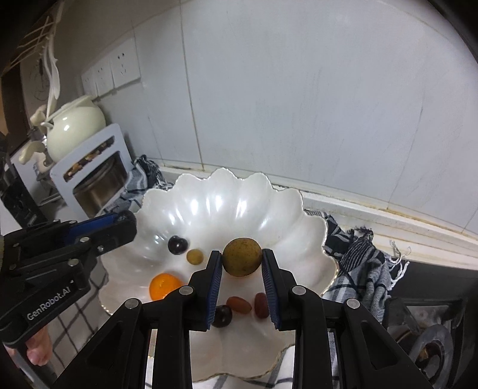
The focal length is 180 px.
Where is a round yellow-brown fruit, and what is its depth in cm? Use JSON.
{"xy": [243, 253], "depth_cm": 11.2}
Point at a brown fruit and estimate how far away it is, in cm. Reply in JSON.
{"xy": [238, 304], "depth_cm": 18.7}
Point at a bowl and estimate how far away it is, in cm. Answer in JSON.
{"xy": [211, 211], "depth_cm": 29.2}
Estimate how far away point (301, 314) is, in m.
0.065
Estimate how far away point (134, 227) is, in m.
0.131
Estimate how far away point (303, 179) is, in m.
0.277
